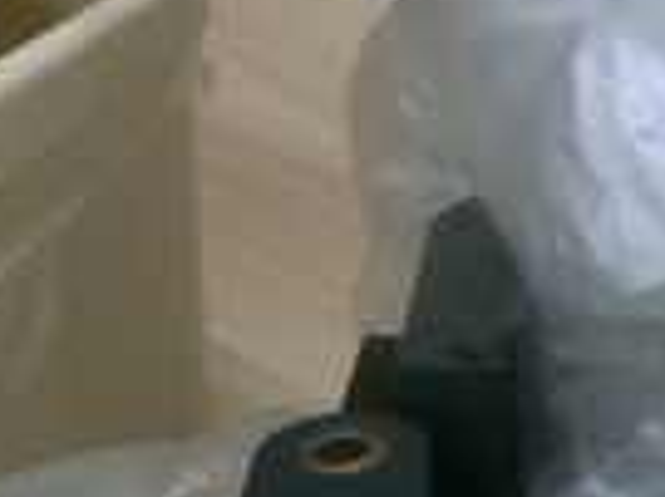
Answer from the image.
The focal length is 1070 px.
- distance camera to the spot at (263, 346) (metres): 0.35
- estimated 3D distance, the spot at (588, 371) to the spot at (391, 465) (metres): 0.02
- the spot at (229, 381) depth (from camera) (metres): 0.34
- more distant of the spot at (588, 371) / the spot at (76, 327): spot at (76, 327)
- the spot at (283, 155) camera distance (metres): 0.42
- estimated depth of the spot at (411, 46) (metres): 0.11
- camera depth of the spot at (391, 465) (metres): 0.07
